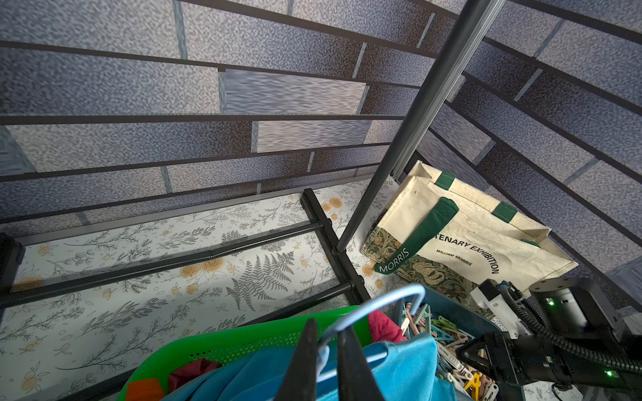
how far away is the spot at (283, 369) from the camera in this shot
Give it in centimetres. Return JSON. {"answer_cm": 28.5}
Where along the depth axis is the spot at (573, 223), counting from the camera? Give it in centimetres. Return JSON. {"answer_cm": 52.4}
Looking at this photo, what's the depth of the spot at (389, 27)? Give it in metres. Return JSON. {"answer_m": 0.507}
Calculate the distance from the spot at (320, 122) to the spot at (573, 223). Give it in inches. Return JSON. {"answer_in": 25.2}
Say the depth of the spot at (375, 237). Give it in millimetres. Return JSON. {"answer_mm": 561}
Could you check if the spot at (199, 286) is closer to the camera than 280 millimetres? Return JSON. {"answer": false}
